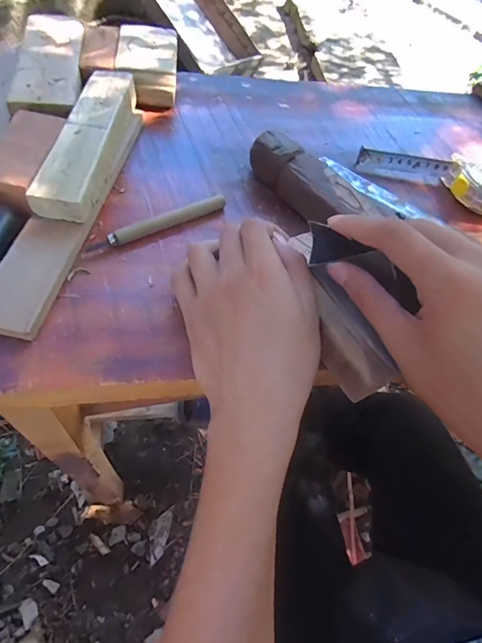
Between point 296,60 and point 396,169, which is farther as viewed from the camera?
point 296,60

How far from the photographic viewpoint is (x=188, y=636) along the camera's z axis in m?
0.216

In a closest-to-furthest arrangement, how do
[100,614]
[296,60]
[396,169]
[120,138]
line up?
[120,138]
[396,169]
[100,614]
[296,60]

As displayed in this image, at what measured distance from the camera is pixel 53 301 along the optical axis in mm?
281

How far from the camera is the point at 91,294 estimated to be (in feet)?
0.949

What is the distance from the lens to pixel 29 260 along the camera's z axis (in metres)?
0.290

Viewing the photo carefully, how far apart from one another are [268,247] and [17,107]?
0.914ft

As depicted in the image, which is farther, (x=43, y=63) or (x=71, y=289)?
(x=43, y=63)

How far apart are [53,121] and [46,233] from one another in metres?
0.111

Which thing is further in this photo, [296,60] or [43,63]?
[296,60]

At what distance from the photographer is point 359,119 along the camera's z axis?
46.8 centimetres

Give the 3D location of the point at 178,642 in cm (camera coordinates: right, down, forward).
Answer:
(-3.5, 17.8, 21.7)

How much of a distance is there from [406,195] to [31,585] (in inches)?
43.57

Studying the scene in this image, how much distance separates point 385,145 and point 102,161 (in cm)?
31.5

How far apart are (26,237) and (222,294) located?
0.165 metres

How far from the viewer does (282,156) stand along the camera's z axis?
346mm

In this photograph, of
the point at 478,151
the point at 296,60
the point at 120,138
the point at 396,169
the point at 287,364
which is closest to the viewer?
the point at 287,364

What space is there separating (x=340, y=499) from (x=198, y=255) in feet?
3.315

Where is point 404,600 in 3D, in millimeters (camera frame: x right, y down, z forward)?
(157, 268, 375)

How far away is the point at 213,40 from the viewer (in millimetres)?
2366

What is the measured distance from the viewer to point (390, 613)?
0.366 metres

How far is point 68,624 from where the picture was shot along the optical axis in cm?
87.6

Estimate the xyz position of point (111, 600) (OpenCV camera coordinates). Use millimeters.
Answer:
(-303, 651, 911)
